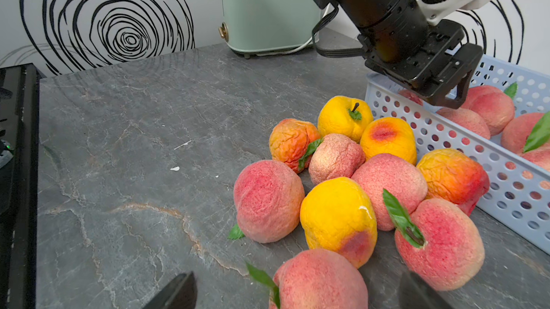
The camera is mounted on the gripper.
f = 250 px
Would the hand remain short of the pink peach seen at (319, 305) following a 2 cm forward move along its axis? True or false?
True.
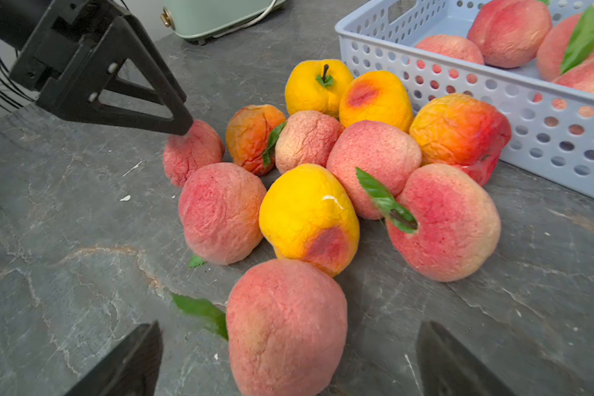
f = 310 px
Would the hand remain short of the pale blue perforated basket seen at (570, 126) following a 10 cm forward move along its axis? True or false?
True.
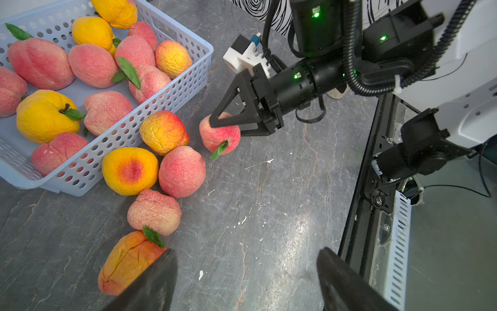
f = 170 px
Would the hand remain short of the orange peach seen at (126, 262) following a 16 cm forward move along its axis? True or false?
False.
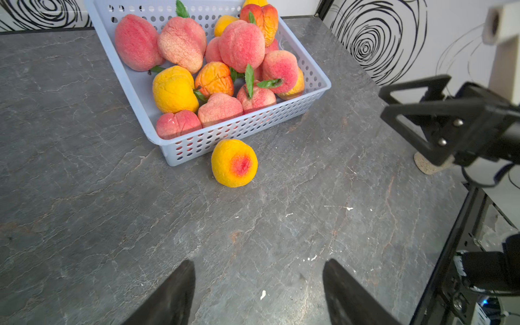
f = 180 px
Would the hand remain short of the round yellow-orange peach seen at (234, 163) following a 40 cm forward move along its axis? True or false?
False.
